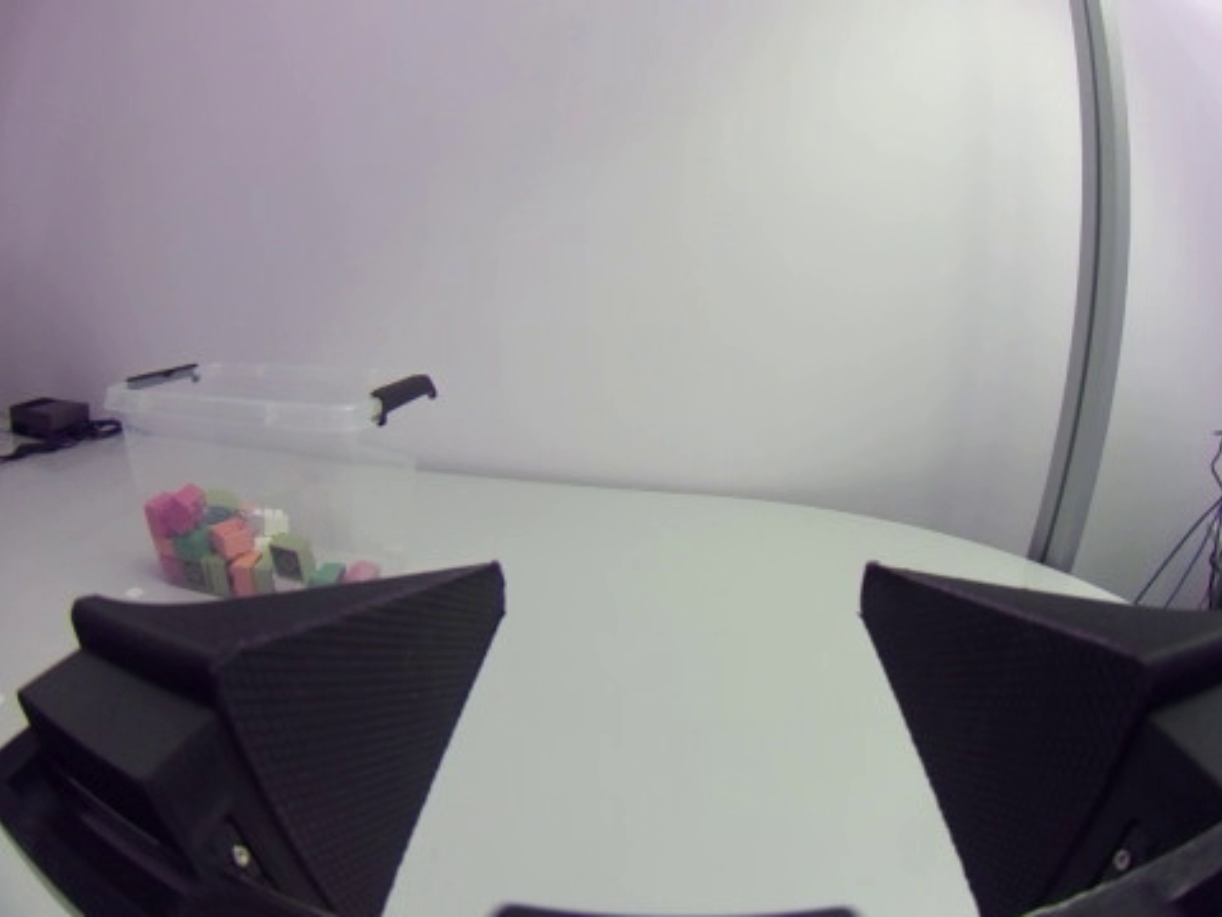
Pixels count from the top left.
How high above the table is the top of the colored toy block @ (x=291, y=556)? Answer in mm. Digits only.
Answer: 70
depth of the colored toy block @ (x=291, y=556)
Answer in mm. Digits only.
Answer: 353
